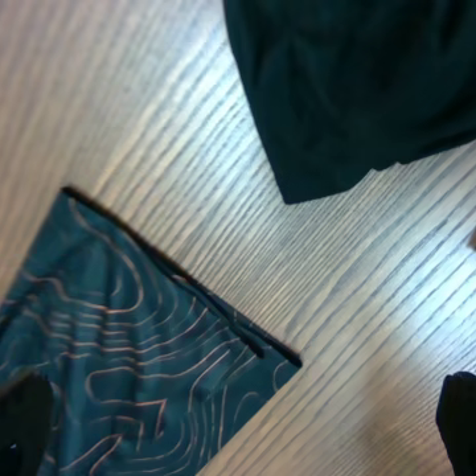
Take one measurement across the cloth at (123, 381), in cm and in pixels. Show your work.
Physical size ≈ 21.1 cm
Edges: (8, 294), (217, 451)
Apparent size = √((217 - 8)² + (451 - 294)²) = 261 px
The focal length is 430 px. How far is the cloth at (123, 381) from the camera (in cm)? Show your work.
Distance from the camera = focal length · physical size / apparent size = 430 · 21.1 / 261 = 34.8 cm
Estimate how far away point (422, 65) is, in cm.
19.0
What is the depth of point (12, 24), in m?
0.261
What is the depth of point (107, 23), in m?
0.254
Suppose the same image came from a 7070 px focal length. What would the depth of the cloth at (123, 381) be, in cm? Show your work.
Distance from the camera = focal length · physical size / apparent size = 7070 · 21.1 / 261 = 571.6 cm
